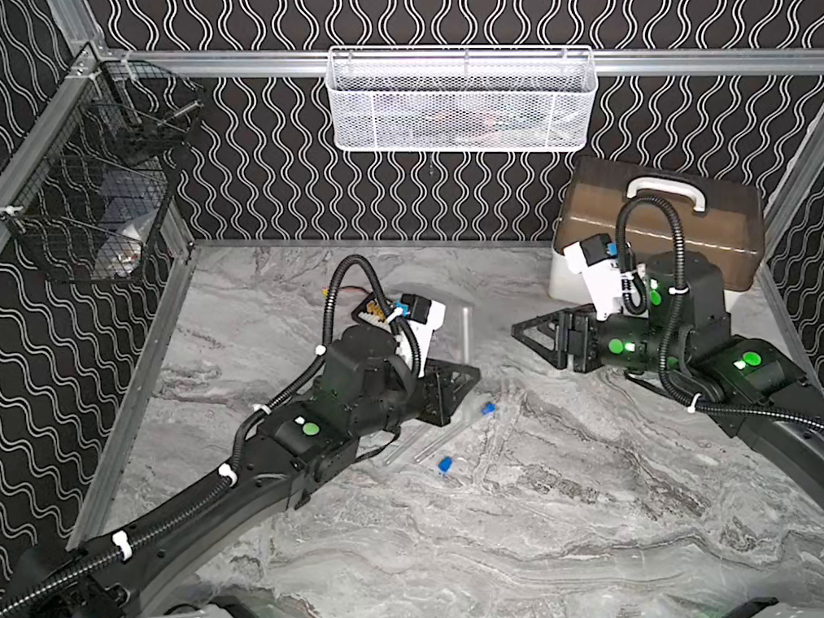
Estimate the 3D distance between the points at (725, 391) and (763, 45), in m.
0.697
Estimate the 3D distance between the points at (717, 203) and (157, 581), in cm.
93.2
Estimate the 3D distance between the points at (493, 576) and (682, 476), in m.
0.329
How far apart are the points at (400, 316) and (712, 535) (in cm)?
57.1
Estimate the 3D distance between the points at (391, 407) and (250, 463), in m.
0.168
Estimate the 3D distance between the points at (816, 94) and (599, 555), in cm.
82.4
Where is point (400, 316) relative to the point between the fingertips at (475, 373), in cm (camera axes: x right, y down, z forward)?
-8.9, -7.4, -9.8
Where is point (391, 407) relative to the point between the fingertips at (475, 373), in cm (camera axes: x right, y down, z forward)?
-9.7, 2.5, -11.4
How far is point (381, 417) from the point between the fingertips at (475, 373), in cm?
16.5
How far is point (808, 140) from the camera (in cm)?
107.2
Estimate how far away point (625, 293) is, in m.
0.654
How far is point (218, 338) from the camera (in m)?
1.086
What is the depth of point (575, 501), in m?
0.905
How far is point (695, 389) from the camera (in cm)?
54.6
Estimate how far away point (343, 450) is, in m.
0.587
